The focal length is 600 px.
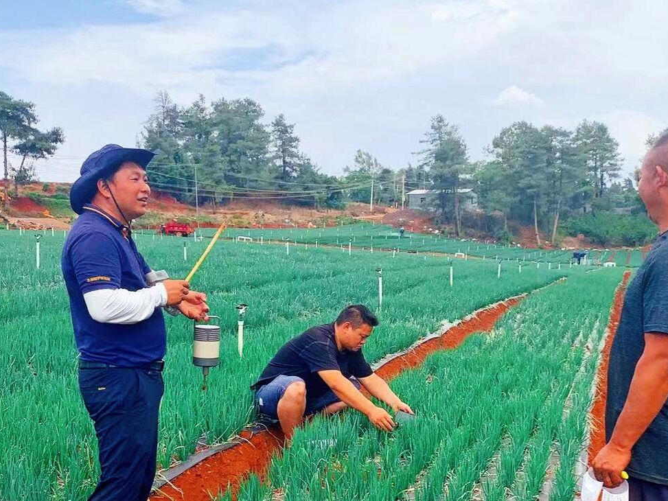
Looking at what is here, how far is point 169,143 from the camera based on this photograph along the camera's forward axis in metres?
55.6

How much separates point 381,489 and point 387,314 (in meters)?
6.50

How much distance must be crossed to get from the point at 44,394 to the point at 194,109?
5931 centimetres

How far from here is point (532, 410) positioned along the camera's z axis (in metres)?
4.50

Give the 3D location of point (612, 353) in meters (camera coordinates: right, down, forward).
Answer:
(1.04, 0.38, 2.15)

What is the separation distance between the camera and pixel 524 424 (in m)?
4.10

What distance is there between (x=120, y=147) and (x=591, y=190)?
2432 inches

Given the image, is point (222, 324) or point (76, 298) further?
point (222, 324)

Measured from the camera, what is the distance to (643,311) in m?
1.94

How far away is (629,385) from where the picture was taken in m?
2.00

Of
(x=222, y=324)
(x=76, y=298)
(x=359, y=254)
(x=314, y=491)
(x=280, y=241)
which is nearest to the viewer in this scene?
(x=76, y=298)

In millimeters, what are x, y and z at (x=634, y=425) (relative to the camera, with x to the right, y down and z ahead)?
(1003, 587, 1930)

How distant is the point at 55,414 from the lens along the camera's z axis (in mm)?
3745

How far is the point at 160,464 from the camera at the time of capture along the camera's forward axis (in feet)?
11.4

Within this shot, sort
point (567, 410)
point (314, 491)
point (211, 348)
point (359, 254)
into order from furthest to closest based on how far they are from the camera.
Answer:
1. point (359, 254)
2. point (567, 410)
3. point (211, 348)
4. point (314, 491)

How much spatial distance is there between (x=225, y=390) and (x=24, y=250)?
48.1 ft

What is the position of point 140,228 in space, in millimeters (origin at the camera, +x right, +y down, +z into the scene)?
(-13821, -1600, 43869)

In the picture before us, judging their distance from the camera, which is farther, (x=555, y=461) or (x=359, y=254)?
(x=359, y=254)

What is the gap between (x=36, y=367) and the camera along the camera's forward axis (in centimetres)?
539

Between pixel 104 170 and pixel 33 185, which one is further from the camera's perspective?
pixel 33 185

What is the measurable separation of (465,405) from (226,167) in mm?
52611

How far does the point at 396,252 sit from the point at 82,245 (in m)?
33.7

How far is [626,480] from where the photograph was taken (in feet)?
6.62
